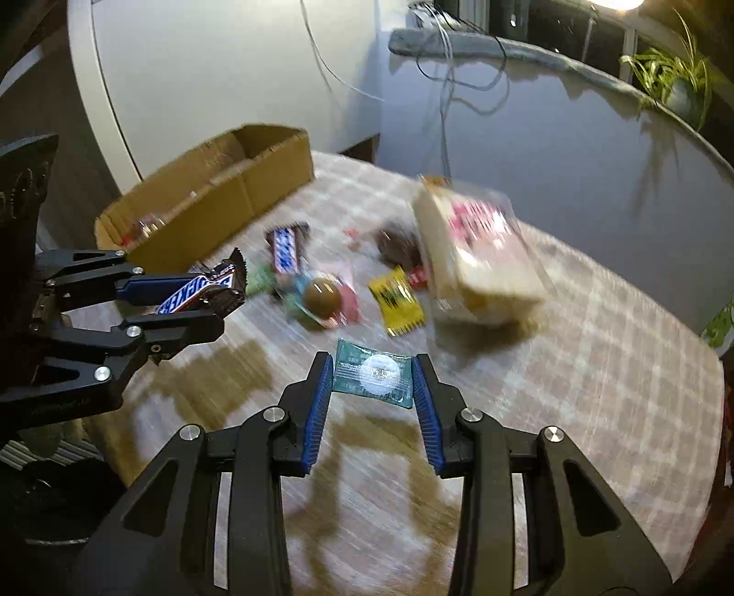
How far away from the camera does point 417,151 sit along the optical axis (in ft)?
2.351

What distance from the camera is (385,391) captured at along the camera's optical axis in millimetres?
120

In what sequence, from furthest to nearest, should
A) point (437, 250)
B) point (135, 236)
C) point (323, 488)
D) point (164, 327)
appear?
point (135, 236), point (437, 250), point (323, 488), point (164, 327)

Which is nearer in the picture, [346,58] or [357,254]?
[357,254]

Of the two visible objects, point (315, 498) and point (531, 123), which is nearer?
point (315, 498)

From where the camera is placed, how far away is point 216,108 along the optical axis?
14.31 inches

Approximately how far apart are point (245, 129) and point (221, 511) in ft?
1.504

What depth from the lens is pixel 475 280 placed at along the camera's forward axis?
0.153 m

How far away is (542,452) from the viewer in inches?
2.37

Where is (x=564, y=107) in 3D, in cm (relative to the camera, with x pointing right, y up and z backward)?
(40.8, 37.8, -38.8)

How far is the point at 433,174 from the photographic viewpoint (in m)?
0.735

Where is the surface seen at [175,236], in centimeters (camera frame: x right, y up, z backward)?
(-17.3, 4.8, -20.9)

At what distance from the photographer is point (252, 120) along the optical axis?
43.5 centimetres

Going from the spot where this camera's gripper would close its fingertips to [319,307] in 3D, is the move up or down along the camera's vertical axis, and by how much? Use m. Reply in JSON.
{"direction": "up", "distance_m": 0.024}

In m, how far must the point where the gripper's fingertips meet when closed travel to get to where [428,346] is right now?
0.070

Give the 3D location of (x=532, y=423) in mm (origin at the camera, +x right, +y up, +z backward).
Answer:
(105, -85, -145)

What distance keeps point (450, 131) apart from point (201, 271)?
2.127 feet

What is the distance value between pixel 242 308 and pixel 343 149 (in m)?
0.601

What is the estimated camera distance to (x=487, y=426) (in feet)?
0.237

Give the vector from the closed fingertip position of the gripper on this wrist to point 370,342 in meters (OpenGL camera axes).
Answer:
(0.001, 0.001, -0.062)

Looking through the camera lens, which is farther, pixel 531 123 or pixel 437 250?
pixel 531 123

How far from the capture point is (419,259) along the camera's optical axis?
21.6 centimetres

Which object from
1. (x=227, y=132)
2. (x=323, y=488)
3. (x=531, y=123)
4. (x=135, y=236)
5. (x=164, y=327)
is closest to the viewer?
(x=164, y=327)

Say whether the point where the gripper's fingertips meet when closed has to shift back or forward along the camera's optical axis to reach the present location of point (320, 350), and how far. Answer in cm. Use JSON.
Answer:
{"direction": "forward", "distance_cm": 6.1}

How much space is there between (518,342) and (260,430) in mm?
179

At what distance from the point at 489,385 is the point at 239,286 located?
0.534ft

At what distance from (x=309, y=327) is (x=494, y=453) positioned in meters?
0.161
